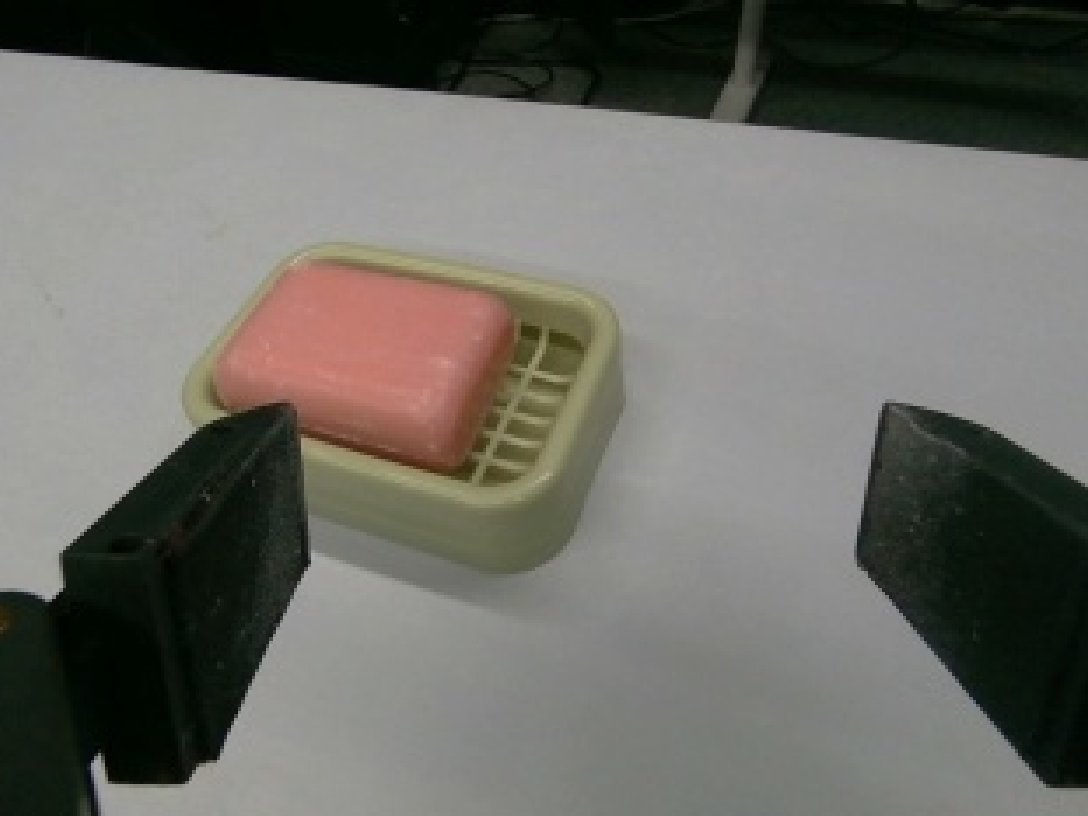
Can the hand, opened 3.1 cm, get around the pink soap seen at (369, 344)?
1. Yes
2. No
2
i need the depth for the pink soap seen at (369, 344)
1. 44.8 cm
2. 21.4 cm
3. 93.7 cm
2
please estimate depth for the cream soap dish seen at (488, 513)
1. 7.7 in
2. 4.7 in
1
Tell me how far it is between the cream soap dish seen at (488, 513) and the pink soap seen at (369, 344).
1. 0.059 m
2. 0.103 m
1
